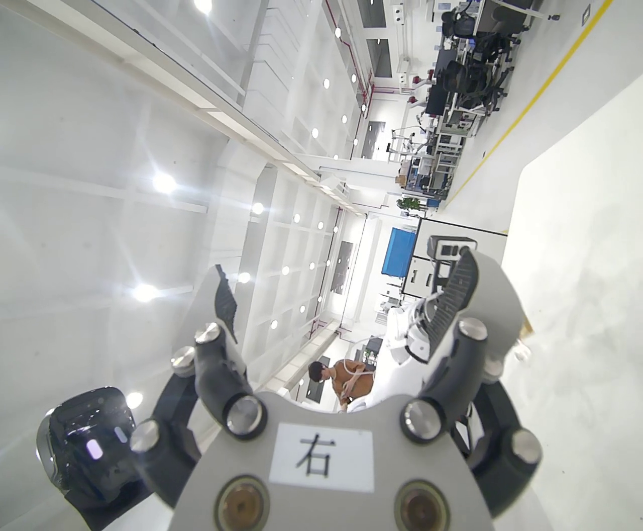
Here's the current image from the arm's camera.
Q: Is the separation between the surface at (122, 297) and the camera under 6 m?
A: yes
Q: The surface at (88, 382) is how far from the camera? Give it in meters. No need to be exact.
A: 2.67 m
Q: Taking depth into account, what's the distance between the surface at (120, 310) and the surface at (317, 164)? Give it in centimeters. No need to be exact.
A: 469 cm
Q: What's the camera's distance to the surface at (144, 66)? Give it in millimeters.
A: 2218 mm
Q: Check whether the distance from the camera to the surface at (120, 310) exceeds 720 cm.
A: no
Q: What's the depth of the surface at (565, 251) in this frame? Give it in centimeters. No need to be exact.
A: 39 cm
